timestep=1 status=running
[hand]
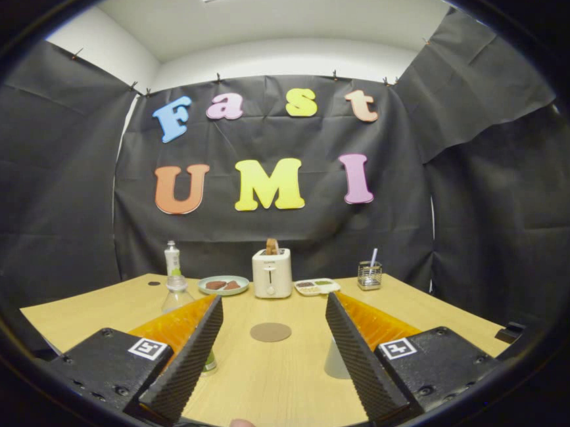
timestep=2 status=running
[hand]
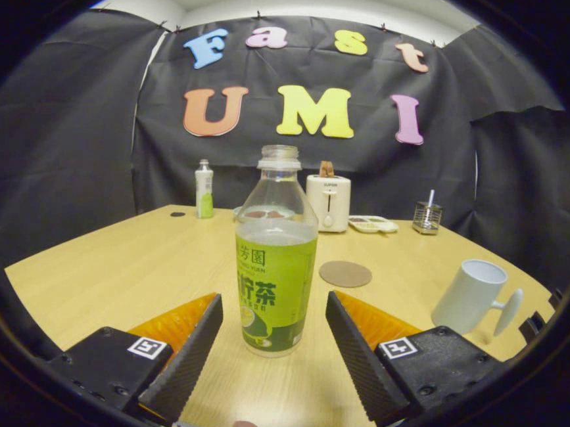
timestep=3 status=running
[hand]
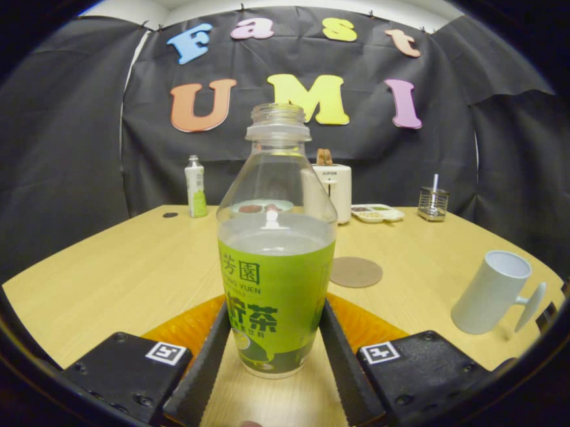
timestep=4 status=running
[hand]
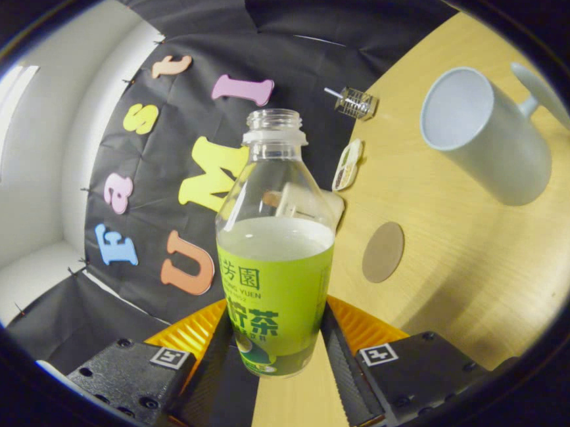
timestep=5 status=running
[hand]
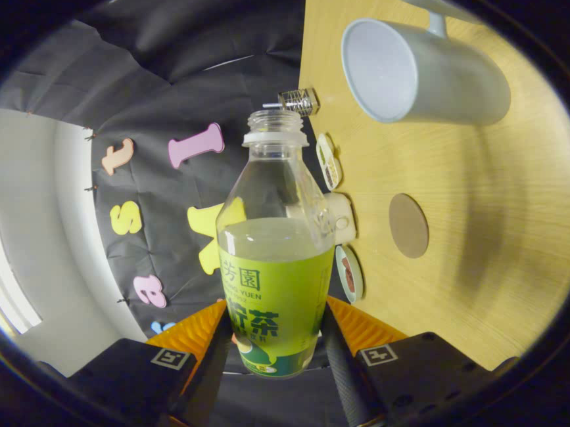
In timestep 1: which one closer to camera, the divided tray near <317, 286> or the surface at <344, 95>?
The divided tray near <317, 286>
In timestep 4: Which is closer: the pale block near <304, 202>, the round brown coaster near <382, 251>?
The pale block
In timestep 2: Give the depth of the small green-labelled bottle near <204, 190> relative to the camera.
25.0 inches
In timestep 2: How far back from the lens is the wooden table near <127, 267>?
11.1 inches
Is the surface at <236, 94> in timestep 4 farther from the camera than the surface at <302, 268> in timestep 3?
Yes
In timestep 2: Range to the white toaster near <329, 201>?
21.7 inches
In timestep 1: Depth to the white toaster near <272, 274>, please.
25.1 inches
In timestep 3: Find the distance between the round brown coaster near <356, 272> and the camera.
12.1 inches
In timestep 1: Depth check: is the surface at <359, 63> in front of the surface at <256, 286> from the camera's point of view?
No
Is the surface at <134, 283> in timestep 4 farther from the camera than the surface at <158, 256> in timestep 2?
Yes
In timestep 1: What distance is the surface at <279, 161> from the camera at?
41.4 inches
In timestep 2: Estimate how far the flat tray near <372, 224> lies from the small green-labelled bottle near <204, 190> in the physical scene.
21.0 inches
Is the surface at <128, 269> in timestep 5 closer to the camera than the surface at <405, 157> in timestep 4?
No
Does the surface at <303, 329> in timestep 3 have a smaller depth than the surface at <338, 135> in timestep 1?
Yes
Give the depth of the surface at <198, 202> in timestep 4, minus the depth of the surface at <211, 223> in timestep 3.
13.1 inches
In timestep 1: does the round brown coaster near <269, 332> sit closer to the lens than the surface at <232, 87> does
Yes
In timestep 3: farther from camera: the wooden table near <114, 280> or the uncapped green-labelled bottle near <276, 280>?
The wooden table
